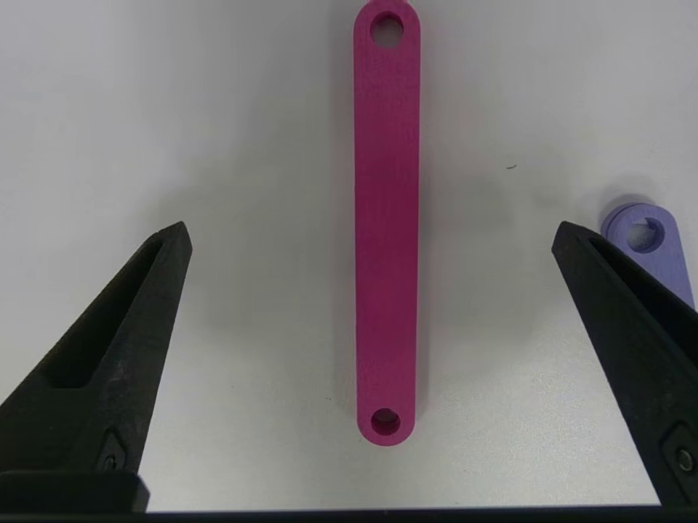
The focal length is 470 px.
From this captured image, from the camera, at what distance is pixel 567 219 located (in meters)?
0.137

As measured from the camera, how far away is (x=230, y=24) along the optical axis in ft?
0.442

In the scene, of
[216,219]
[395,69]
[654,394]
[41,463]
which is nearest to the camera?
[41,463]

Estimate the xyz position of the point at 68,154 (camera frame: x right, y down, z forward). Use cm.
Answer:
(-8.8, -3.4, 14.5)

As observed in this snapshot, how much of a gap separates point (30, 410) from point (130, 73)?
108mm

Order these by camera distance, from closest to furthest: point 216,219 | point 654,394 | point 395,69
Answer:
1. point 654,394
2. point 395,69
3. point 216,219

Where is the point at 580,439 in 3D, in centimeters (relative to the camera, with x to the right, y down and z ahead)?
(7.3, 5.6, 15.0)

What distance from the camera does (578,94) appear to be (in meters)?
0.132

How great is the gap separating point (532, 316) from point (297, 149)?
0.285 ft

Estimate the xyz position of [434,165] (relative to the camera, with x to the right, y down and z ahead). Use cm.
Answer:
(2.5, -2.8, 13.7)

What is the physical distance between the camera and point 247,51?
136 mm

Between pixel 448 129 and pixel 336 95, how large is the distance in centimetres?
3.4

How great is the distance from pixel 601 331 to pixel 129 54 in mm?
148

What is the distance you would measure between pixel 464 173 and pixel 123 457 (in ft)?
0.360

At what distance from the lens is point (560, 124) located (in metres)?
0.133

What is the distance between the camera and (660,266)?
132 millimetres

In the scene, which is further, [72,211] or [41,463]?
[72,211]

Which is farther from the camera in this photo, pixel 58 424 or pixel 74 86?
pixel 74 86

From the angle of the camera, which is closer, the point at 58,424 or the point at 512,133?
the point at 58,424

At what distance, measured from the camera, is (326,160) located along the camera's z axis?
139 millimetres

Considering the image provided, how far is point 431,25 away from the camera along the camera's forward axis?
0.131 meters

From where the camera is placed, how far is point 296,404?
0.154 meters

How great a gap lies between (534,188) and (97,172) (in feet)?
0.436
